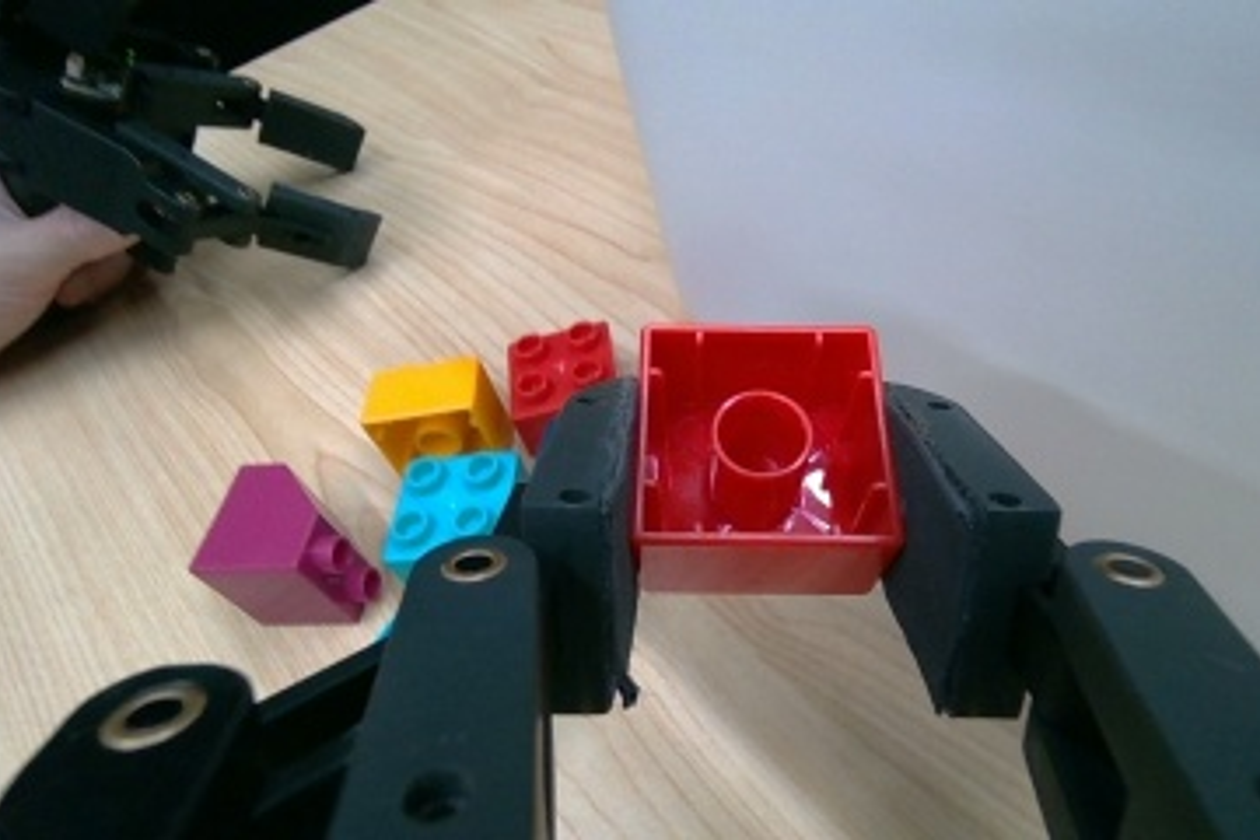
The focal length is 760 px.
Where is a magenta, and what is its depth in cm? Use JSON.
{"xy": [285, 544], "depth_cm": 18.1}
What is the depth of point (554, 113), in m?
0.358
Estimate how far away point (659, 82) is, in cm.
16.2
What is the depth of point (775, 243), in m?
0.171
